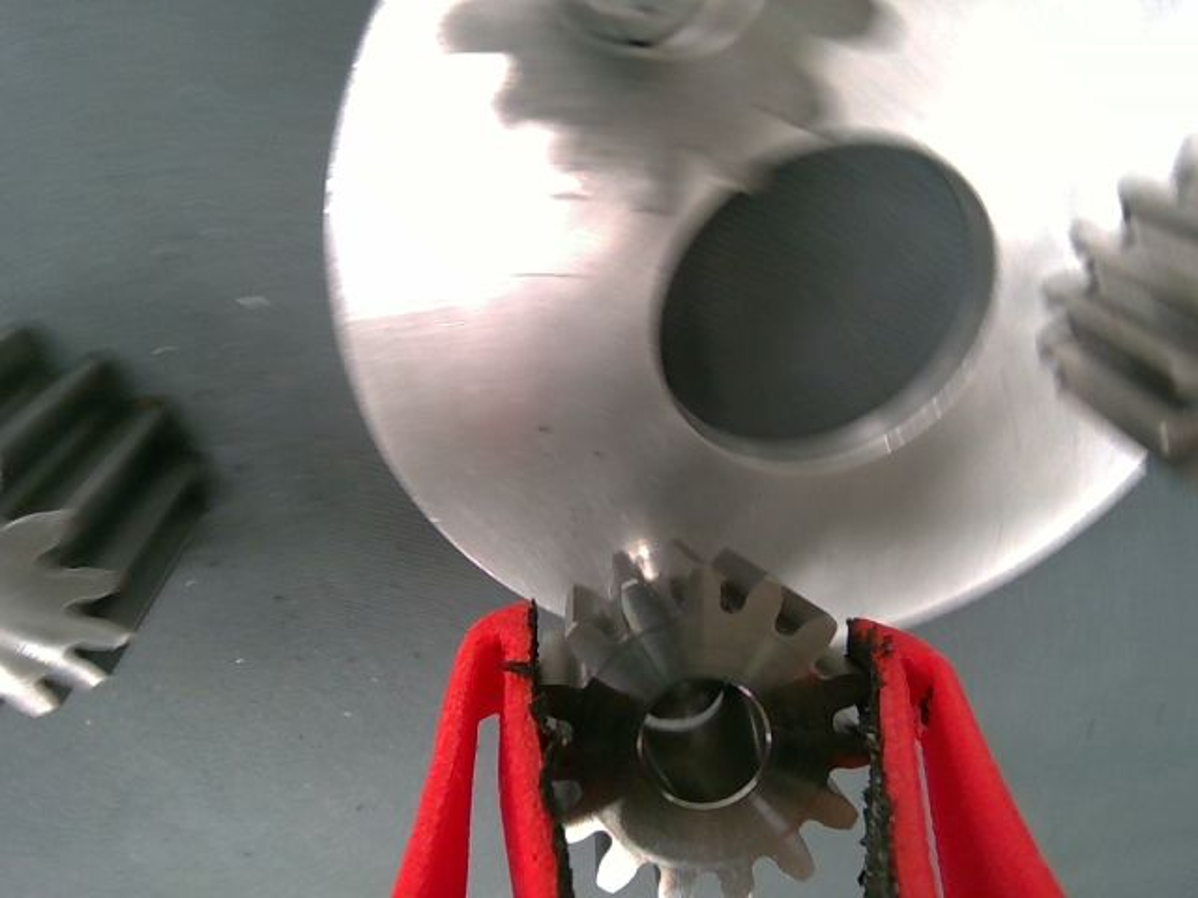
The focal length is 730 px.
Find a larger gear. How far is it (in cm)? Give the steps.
Location: (693, 702)
Opposite edges: (556, 722), (833, 722)
Apparent span = 833 - 556 = 277 px
Real span ≈ 3.3 cm
Distance from the camera = focal length × real span / apparent span = 730 × 3.3 / 277 = 8.7 cm
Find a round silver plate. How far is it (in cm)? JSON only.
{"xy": [521, 186], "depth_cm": 9.4}
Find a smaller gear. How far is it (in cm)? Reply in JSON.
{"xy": [1120, 347], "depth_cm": 10.0}
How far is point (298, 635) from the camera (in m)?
0.141
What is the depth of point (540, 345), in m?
0.107
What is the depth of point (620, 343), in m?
0.109
